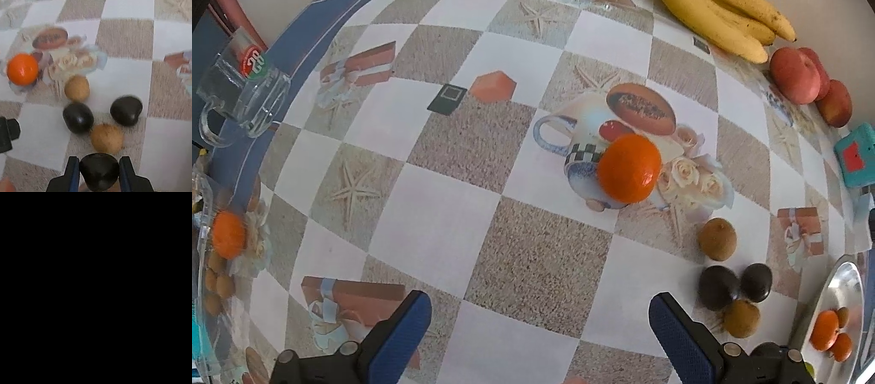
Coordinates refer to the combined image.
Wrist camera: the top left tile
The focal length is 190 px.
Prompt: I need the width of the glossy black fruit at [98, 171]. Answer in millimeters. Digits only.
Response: 25

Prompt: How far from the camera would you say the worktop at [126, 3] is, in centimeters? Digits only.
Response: 22.1

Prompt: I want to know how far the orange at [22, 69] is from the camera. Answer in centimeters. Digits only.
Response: 18.5

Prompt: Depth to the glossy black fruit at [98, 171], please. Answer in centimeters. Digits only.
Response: 11.6

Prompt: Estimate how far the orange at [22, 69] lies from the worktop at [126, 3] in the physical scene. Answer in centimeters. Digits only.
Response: 15.9

